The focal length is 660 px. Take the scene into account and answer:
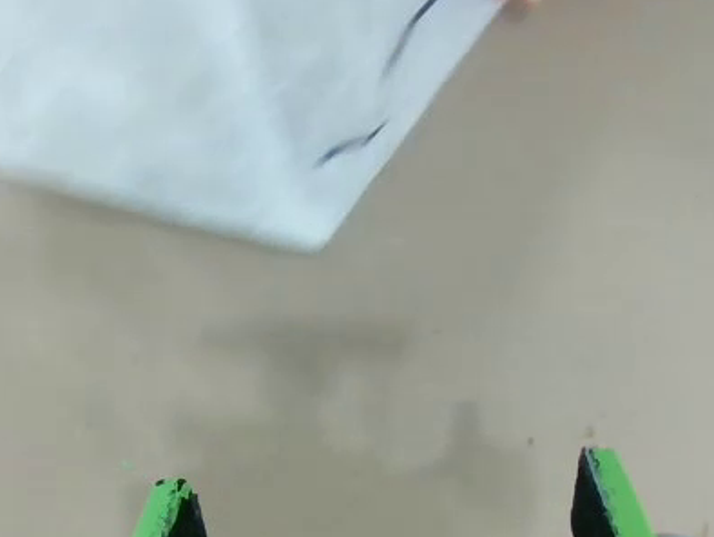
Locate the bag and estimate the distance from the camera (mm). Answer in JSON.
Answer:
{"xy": [102, 42], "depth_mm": 256}

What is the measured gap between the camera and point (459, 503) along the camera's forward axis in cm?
24.2

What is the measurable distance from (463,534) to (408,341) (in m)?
0.079

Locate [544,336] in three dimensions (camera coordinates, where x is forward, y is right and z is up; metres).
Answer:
(0.259, 0.076, -0.027)

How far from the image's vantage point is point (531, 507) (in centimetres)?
24.6

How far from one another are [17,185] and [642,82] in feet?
0.931

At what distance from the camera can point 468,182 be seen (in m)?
0.266

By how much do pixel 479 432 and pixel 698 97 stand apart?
201 millimetres

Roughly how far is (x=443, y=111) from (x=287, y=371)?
0.409 feet

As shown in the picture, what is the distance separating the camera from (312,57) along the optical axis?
267 millimetres

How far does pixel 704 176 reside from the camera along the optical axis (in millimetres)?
285

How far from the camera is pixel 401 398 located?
0.247 metres

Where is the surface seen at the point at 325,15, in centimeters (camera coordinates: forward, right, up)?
(27.1, -1.3, 11.0)

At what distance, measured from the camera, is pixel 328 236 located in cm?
25.4

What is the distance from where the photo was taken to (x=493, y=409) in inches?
9.87
